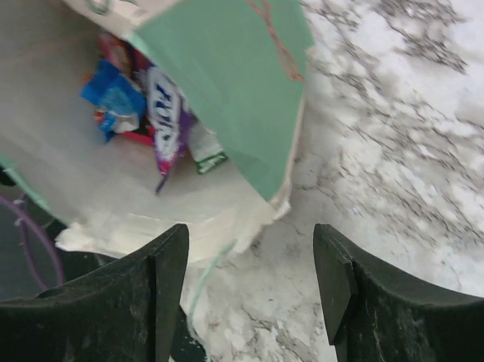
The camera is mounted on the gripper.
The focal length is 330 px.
Relative to my fingers, the bag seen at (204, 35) is on my left.
Measured along the approach axis, the fingertips are short of the bag by 0.095 m.
